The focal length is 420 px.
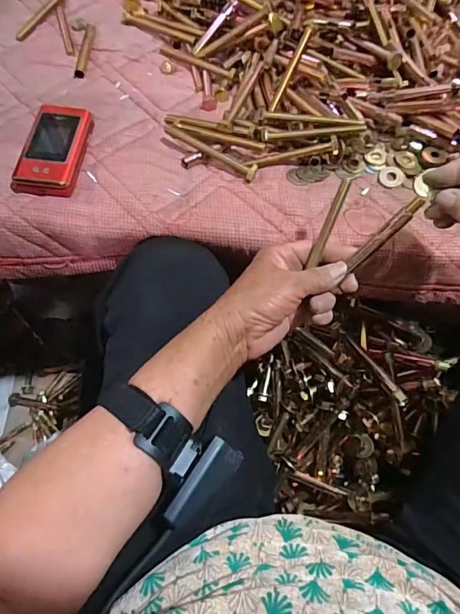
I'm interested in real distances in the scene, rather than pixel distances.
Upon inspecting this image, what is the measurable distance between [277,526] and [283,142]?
37.3cm

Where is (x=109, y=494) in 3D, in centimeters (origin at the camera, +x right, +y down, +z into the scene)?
(-7.7, 12.0, 26.8)

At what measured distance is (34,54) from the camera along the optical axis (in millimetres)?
510

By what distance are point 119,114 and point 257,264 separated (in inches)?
10.29

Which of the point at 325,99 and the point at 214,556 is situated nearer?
the point at 214,556

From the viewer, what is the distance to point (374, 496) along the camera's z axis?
47.4 cm

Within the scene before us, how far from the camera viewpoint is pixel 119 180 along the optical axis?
1.405 ft

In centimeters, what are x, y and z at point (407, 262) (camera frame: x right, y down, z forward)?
(17.7, -4.4, 41.9)

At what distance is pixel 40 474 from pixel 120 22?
1.781 feet

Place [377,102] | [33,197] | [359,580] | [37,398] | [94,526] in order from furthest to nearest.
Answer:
[37,398] > [377,102] > [33,197] > [359,580] > [94,526]

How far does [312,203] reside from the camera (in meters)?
0.43

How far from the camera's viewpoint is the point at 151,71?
50.3cm

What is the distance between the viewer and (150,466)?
286 mm

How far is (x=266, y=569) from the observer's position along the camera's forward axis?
0.29m

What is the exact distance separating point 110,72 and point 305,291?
1.220ft

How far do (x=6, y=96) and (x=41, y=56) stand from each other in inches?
2.99

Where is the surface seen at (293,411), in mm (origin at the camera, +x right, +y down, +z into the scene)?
(77, 126, 510)

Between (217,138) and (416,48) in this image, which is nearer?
(217,138)

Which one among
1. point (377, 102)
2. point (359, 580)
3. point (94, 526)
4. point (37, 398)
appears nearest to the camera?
point (94, 526)

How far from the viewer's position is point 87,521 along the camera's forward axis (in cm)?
25.7

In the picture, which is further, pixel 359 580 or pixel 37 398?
pixel 37 398

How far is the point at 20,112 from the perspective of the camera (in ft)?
1.52

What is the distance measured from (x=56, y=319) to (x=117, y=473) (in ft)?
2.24
